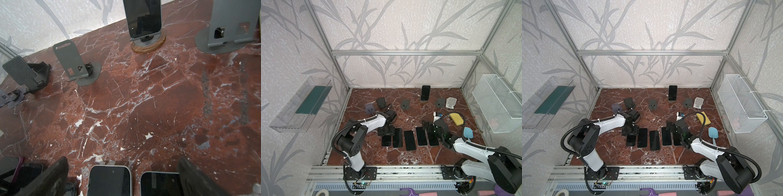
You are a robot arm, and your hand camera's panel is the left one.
Robot self-check: advance 10 cm in gripper direction; still short of the phone near (144, 16)?
=> yes
So is the phone near (144, 16) left of the fingers, or right of them?
=> Right, judging by the image.
up or down, gripper frame, gripper line to the phone near (144, 16), how far
A rough figure will do.
=> It's 13 cm up.
